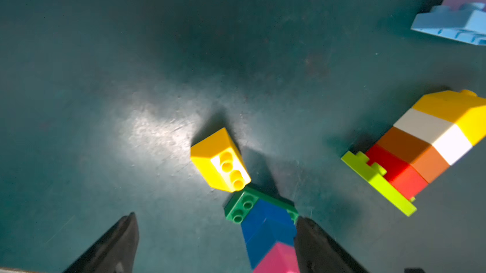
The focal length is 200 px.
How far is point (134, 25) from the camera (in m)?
0.120
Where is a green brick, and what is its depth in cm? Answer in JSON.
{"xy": [244, 198], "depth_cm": 16.3}
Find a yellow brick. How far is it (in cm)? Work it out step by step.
Location: (217, 160)
Opposite edges: (205, 138), (235, 190)
Size in pixels = √((235 − 205)² + (190 − 138)²) = 60 px
Actual size ≈ 4.0 cm
Depth = focal length × actual size ÷ size in pixels = 200 × 4.0 ÷ 60 = 13.3 cm
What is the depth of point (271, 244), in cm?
13.5
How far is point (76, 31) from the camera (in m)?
0.118
